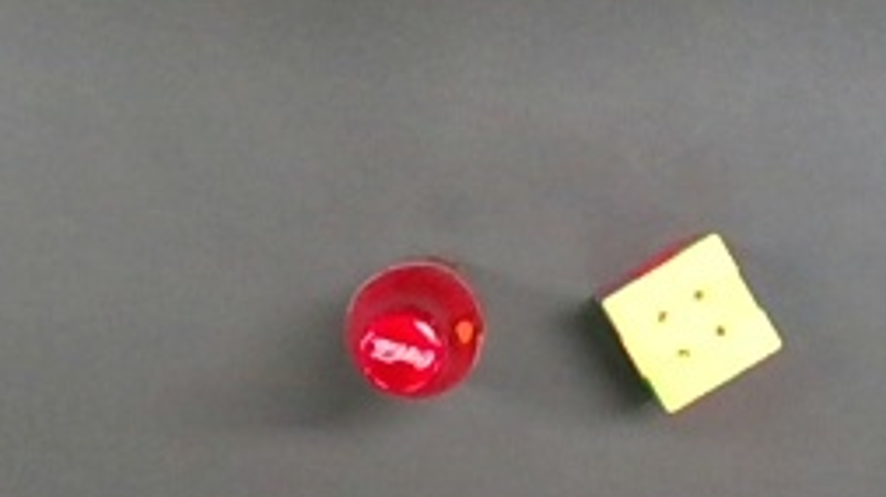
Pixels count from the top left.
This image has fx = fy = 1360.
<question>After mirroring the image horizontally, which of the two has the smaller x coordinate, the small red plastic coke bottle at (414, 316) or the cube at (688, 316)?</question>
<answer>The cube.</answer>
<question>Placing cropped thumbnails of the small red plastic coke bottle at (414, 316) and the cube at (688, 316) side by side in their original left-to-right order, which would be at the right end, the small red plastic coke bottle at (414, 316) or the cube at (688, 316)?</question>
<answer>The cube.</answer>
